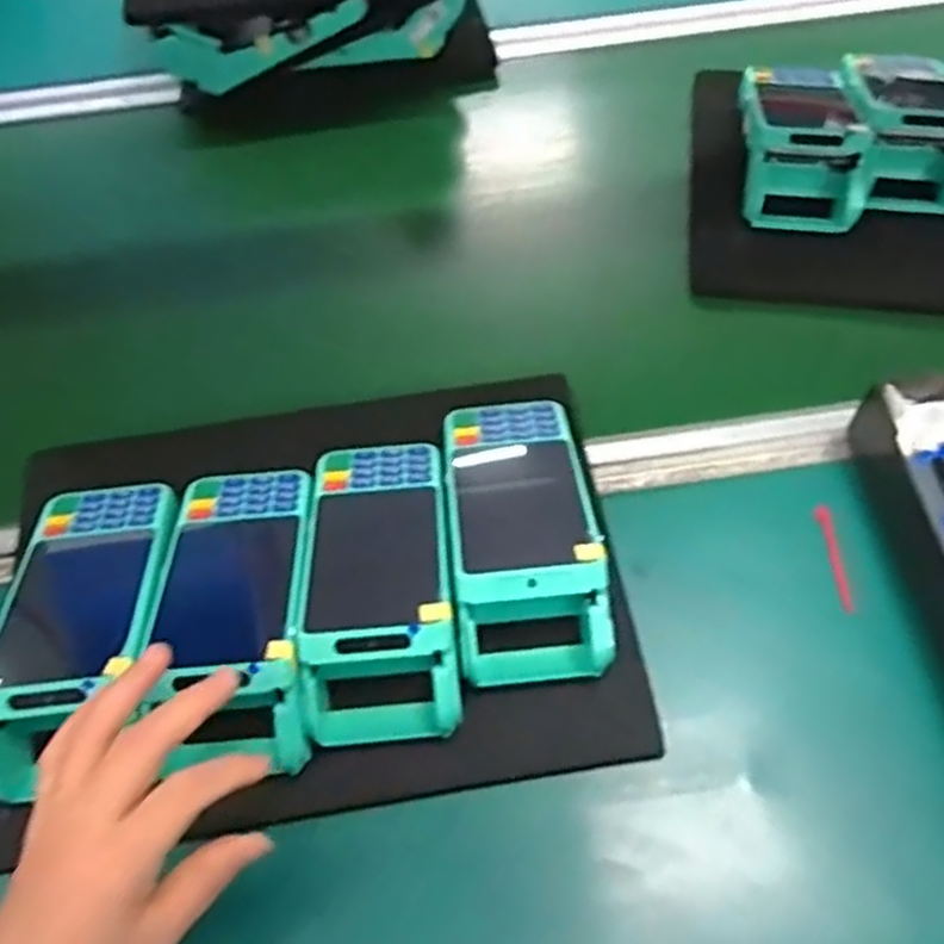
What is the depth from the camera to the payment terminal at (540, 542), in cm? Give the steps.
Edge pixels: (514, 402), (540, 682)
Actual span across the view ≈ 15.7 cm
Span in pixels = √((540 - 514)² + (682 - 402)²) = 281 px
Focal length ≈ 870 px
Depth = focal length × actual span / span in pixels = 870 × 15.7 / 281 = 48.6 cm
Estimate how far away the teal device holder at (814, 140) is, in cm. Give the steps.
Edge pixels: (805, 67), (805, 233)
Actual span across the view ≈ 12.2 cm
Span in pixels = 233 - 67 = 166 px
Depth = focal length × actual span / span in pixels = 870 × 12.2 / 166 = 63.9 cm
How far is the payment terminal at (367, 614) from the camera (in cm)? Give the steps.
Edge pixels: (359, 447), (385, 743)
Actual span across the view ≈ 16.2 cm
Span in pixels = √((385 - 359)² + (743 - 447)²) = 297 px
Depth = focal length × actual span / span in pixels = 870 × 16.2 / 297 = 47.5 cm
